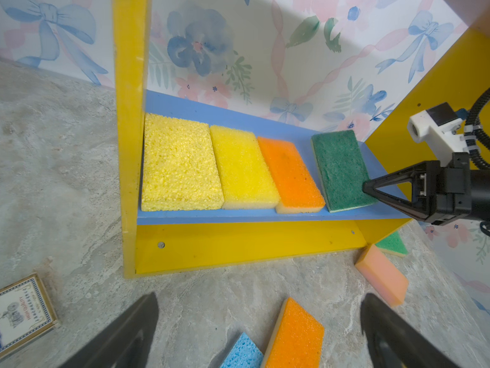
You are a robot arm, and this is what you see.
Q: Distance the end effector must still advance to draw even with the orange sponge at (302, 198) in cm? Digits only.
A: 17.1
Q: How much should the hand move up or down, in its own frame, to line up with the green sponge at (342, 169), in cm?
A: 3.7 down
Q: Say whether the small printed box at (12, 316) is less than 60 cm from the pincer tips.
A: Yes
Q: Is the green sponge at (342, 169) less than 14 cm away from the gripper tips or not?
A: No
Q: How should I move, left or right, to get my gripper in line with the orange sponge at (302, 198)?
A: right
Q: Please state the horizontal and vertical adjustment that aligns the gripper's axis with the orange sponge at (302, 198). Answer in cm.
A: 5.9 right, then 4.9 down
